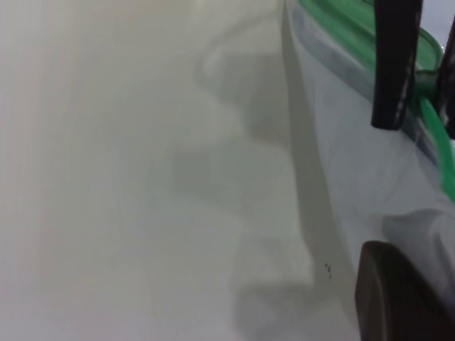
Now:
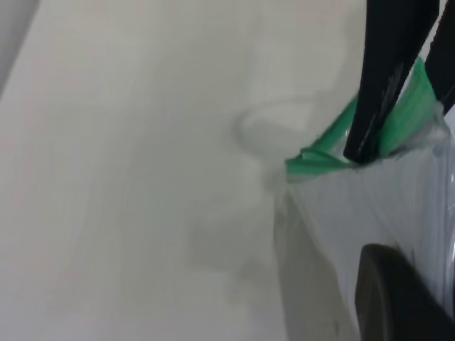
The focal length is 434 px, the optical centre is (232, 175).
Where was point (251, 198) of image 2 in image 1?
[202, 142]
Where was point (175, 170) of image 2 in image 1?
[108, 128]
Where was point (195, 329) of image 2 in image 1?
[170, 305]
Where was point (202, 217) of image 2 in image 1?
[152, 176]
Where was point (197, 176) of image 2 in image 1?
[135, 129]
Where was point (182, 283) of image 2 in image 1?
[145, 257]
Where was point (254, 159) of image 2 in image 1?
[196, 93]
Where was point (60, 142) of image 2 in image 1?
out of view
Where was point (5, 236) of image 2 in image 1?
out of view
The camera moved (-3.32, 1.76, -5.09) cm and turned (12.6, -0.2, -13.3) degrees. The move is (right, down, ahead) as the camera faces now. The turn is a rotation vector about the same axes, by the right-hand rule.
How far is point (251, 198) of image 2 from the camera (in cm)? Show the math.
In image 1: (202, 142)
Lens distortion: small
With the camera's turn undone = (202, 142) rotated by (-12.6, 0.2, 13.3) degrees = (201, 231)
Shift in x = 201 - 251 = -50 px
Pixels from centre = 201 - 232 = -31 px
Depth = (focal length · move right - pixels from centre · move ahead) / shift = (434 · (-3.32) - (-31) · (-5.09)) / (-50) = (-1440.88 - 157.79) / (-50) = -1598.67 / (-50) = 32.0 cm
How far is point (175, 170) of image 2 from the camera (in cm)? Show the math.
In image 1: (108, 128)
Lens distortion: small
With the camera's turn undone = (108, 128) rotated by (-12.6, 0.2, 13.3) degrees = (113, 196)
Shift in x = 113 - 175 = -62 px
Pixels from centre = 113 - 232 = -119 px
Depth = (focal length · move right - pixels from centre · move ahead) / shift = (434 · (-3.32) - (-119) · (-5.09)) / (-62) = (-1440.88 - 605.71) / (-62) = -2046.59 / (-62) = 33.0 cm
